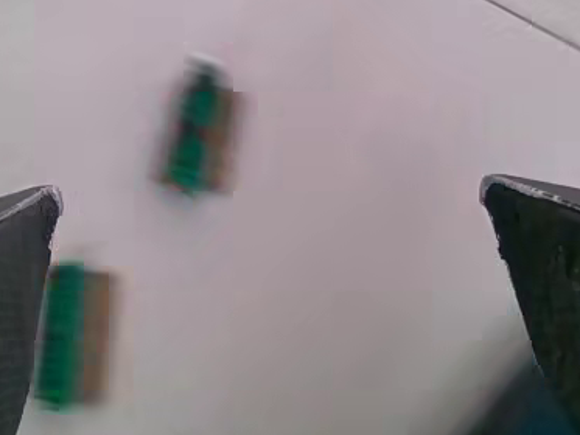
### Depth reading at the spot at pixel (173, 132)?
22.0 cm

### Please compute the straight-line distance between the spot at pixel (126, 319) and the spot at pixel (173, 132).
6.9 cm

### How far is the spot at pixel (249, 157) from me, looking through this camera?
22.4 cm

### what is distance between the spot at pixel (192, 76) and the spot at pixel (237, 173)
4.0 cm

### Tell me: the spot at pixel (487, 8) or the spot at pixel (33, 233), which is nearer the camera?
the spot at pixel (33, 233)

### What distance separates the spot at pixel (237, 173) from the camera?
22.2 cm

